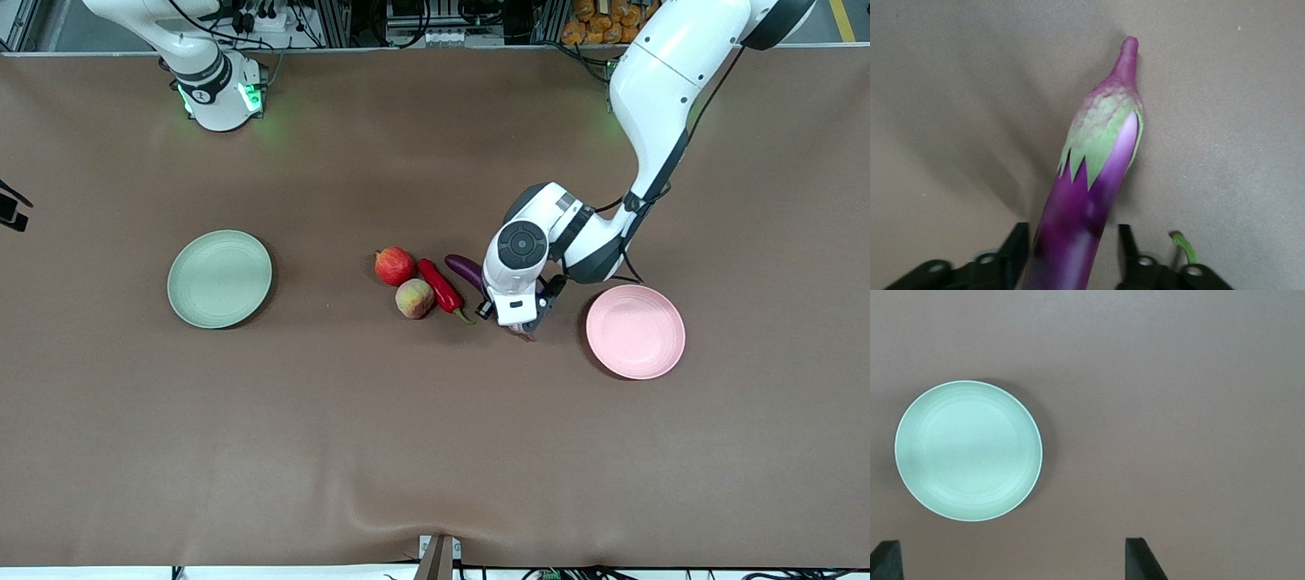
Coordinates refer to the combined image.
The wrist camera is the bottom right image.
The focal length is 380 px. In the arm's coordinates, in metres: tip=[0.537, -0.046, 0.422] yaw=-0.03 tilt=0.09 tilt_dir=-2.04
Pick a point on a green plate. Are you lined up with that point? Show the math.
Green plate: at (969, 449)
Spot straight below the gripper: (1039, 391)
Offset right in the image ≈ -0.110 m
Offset up in the image ≈ -0.090 m
Image right, in the arm's axes = (cos(yaw), sin(yaw)) = (cos(-0.03), sin(-0.03)) = (1.000, -0.030)
Image up, in the arm's axes = (-sin(yaw), cos(yaw)) = (0.030, 1.000)
Move = offset right × image right + offset up × image up = -0.110 × (1.000, -0.030) + (-0.090) × (0.030, 1.000) = (-0.113, -0.087) m
Goal = tip + move = (0.537, -0.046) + (-0.113, -0.087) = (0.424, -0.133) m
Distance to move = √((-0.113)² + (-0.087)²) = 0.143 m
Lined up (within 0.02 m)? 0.143 ≥ 0.02, so no
